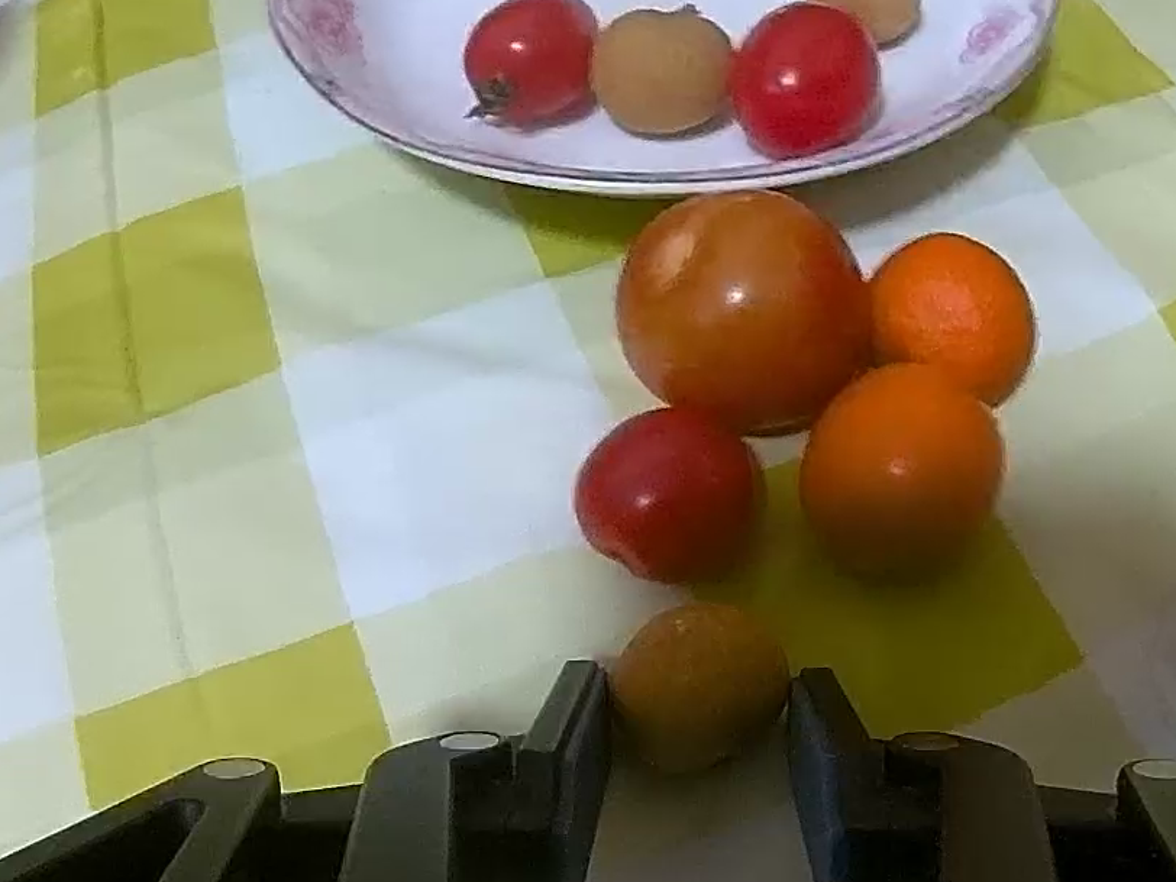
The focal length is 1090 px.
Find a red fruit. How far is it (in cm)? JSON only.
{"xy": [672, 490], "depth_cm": 17.2}
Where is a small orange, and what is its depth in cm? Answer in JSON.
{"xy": [905, 464], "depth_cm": 16.9}
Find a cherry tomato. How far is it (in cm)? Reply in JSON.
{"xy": [808, 65], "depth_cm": 20.3}
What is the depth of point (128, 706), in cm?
16.7
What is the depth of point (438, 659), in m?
0.176
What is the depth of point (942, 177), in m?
0.233
